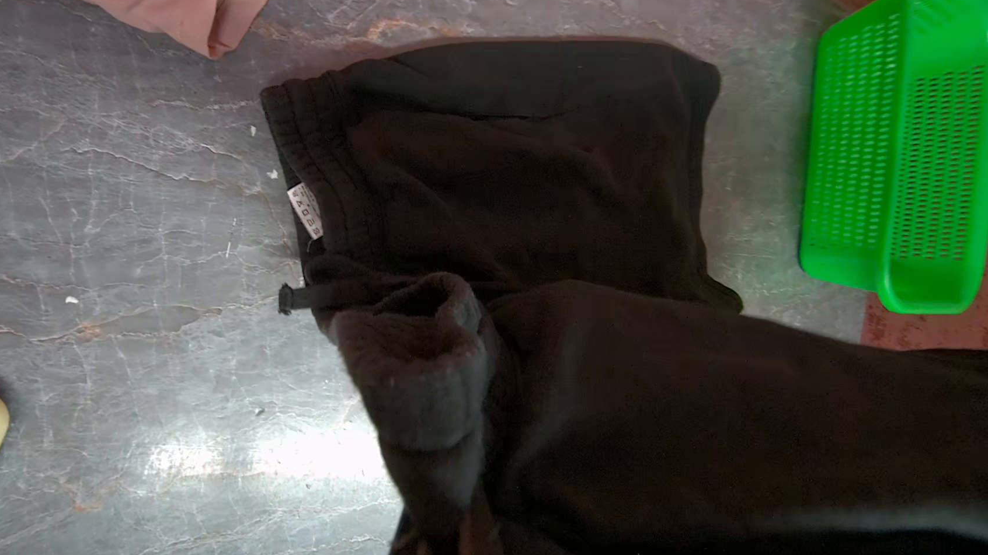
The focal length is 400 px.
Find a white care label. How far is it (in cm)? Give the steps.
Location: (304, 204)
Edge pixels: (296, 186), (321, 236)
Span in the image = sqrt((321 - 296)^2 + (236 - 186)^2) = 56 px
Actual span: about 3.6 cm
Distance = focal length * actual span / span in the image = 400 * 3.6 / 56 = 25.7 cm
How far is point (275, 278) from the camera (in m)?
0.28
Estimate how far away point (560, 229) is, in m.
0.34
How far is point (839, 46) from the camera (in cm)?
48.8
